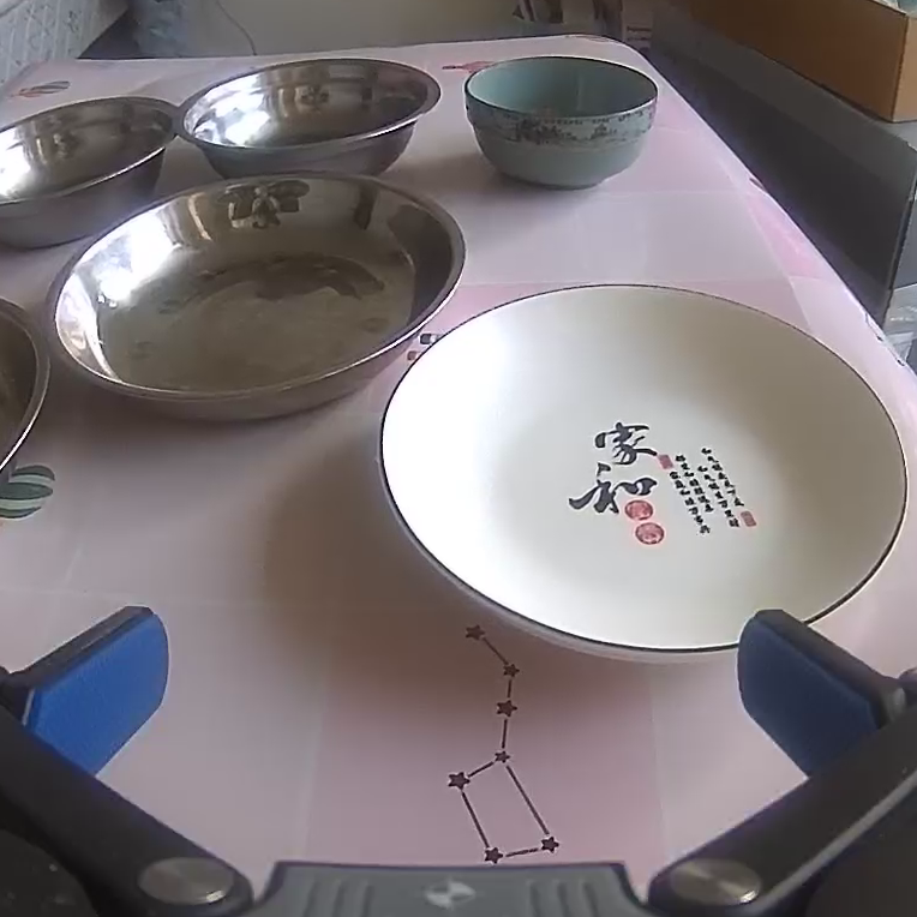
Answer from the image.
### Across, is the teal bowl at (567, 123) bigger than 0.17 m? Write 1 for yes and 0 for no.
0

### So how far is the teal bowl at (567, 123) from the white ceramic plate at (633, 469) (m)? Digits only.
0.23

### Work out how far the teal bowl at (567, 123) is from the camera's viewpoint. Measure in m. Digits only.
0.47

